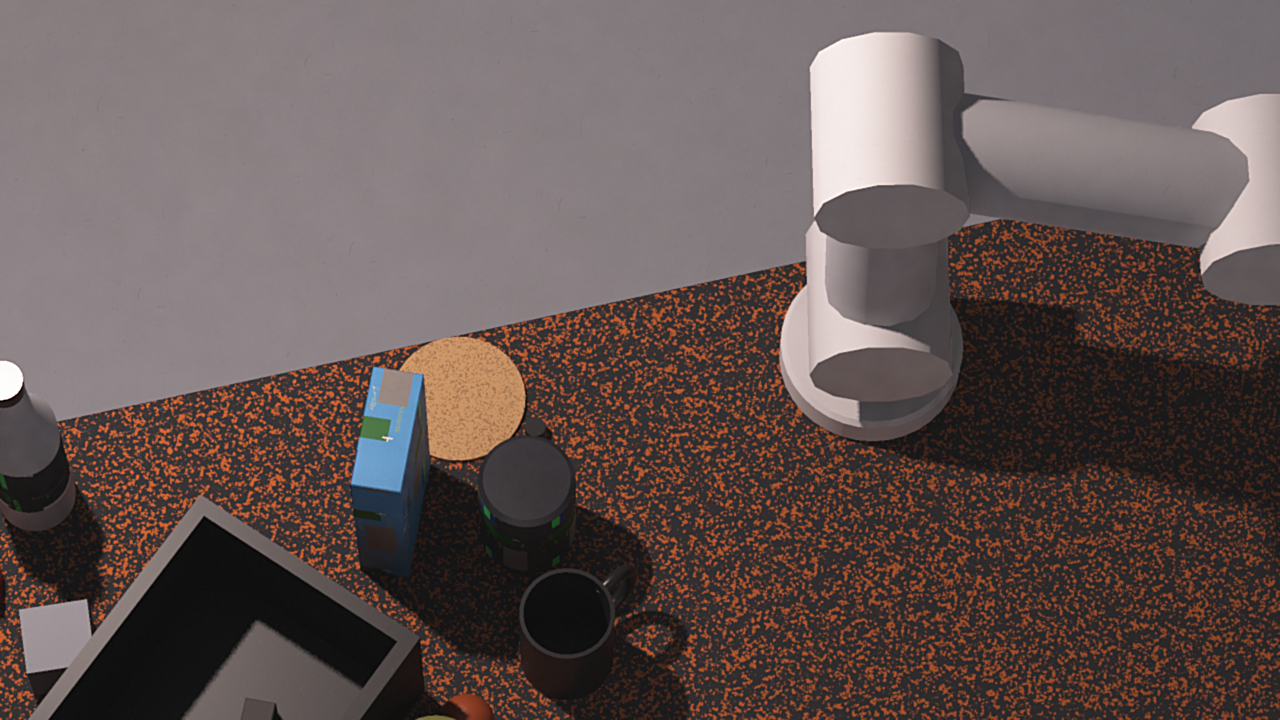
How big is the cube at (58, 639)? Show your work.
True size ≈ 5.4 cm
Edges: (53, 604), (63, 672)
Size in the image = √((63 − 53)² + (672 − 604)²) = 69 px
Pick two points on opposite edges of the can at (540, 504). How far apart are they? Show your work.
True size ≈ 7.3 cm
Edges: (478, 504), (575, 504)
Size in the image = 575 − 478 = 97 px
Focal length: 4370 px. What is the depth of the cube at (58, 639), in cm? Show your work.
Distance = focal length × true size ÷ size in the image = 4370 × 5.4 ÷ 69 = 342.0 cm
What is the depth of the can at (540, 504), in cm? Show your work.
Distance = focal length × true size ÷ size in the image = 4370 × 7.3 ÷ 97 = 328.9 cm
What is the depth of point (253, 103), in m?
4.516
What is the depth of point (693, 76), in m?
4.537
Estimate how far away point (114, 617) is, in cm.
322.3
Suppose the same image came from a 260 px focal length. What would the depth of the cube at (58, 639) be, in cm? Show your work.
Distance = focal length × true size ÷ size in the image = 260 × 5.4 ÷ 69 = 20.3 cm
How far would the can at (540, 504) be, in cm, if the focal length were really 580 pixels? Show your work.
Distance = focal length × true size ÷ size in the image = 580 × 7.3 ÷ 97 = 43.6 cm
